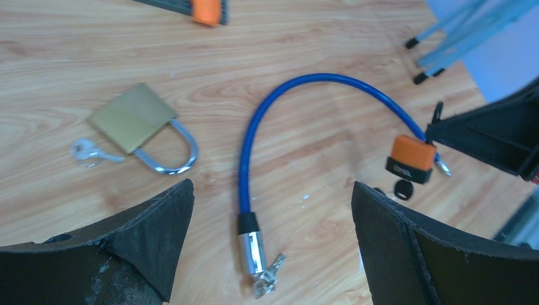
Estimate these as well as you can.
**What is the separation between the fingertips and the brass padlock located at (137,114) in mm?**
196 millimetres

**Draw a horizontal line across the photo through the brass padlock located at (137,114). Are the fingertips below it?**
yes

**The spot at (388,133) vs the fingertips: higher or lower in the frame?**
higher

